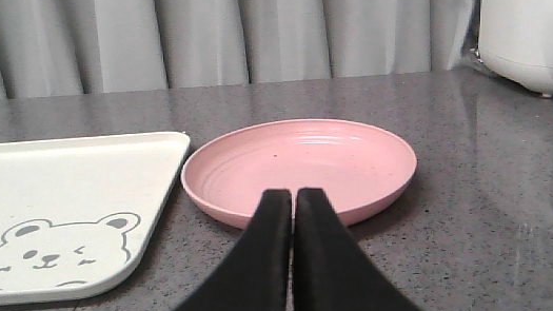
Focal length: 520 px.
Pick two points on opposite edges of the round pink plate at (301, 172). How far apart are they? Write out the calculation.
Physical span ≈ 19.4 cm
Edge pixels: (181, 176), (415, 169)
Span in pixels = √((415 − 181)² + (176 − 169)²) = 234 px
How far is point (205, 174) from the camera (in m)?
0.47
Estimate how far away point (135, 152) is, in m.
0.56
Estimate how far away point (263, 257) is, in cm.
8.6
